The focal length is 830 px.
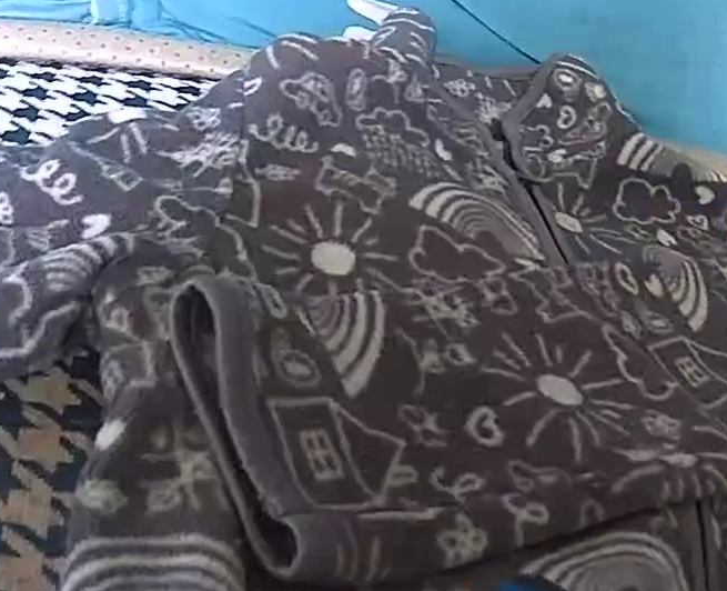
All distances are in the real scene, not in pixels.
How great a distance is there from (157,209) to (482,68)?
270mm

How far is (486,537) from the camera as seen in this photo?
0.743 ft

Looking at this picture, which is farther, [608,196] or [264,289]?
[608,196]

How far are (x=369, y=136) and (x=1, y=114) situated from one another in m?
0.168

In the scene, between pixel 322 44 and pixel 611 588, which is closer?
pixel 611 588

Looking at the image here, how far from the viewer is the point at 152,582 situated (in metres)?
0.173

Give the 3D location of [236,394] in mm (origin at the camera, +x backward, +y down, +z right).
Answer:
(-214, 26, -33)

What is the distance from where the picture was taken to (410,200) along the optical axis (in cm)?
34.4

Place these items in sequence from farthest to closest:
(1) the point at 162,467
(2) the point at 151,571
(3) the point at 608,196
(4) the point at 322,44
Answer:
(3) the point at 608,196 → (4) the point at 322,44 → (1) the point at 162,467 → (2) the point at 151,571

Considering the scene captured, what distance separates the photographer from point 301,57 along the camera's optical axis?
349 millimetres

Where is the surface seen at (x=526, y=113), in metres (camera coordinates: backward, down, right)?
(-0.455, -0.103, 0.093)

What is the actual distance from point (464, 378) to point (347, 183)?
0.097 meters

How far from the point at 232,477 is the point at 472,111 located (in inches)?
12.16

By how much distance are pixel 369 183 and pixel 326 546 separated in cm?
17.6

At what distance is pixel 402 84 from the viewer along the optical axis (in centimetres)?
37.8

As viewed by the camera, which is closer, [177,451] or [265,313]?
[177,451]

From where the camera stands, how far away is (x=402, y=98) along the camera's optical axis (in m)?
0.383

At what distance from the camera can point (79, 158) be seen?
28.5 cm

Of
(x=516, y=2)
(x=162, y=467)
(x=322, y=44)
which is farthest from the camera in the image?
(x=516, y=2)

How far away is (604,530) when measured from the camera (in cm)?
23.4

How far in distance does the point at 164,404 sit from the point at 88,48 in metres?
0.271

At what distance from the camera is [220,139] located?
321 millimetres

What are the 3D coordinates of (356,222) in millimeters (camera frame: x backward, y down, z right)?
(-317, -28, -2)
